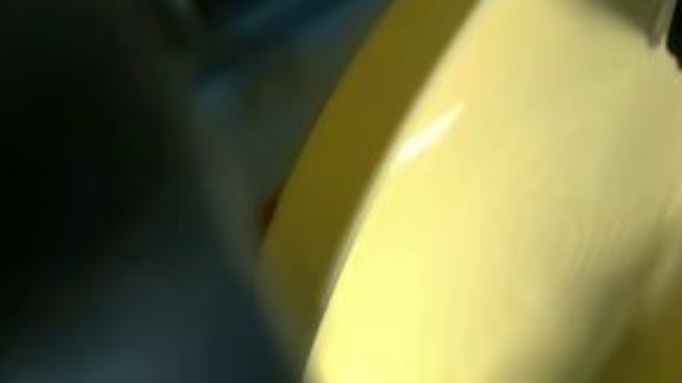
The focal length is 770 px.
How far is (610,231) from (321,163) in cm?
11.4

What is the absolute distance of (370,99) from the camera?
0.096 m

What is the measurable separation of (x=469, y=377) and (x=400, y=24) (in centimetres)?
9.8

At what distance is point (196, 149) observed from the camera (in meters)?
0.093

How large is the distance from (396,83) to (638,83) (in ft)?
0.302

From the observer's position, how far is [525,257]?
0.168 metres

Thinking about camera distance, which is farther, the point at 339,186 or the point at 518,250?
the point at 518,250

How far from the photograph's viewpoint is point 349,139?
9.5cm

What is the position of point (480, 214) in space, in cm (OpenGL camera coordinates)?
(2.6, -0.5, -14.9)

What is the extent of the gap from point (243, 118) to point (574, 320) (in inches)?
4.98

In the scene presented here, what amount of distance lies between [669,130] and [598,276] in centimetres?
3.8

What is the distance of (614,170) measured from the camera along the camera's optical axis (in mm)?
178

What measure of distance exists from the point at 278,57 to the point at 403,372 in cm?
7.6

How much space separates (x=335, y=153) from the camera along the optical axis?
95mm

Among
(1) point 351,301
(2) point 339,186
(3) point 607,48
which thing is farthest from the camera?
(3) point 607,48

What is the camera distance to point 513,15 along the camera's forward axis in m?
0.130

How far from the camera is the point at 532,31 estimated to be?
0.136m

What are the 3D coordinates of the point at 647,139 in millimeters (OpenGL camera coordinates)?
(68, 11, -182)

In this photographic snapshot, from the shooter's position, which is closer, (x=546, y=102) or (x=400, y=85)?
(x=400, y=85)

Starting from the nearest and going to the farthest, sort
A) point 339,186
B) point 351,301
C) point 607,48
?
point 339,186 < point 351,301 < point 607,48

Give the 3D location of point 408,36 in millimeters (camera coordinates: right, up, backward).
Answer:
(8, 19, -98)

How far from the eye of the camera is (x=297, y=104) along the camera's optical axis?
0.344ft
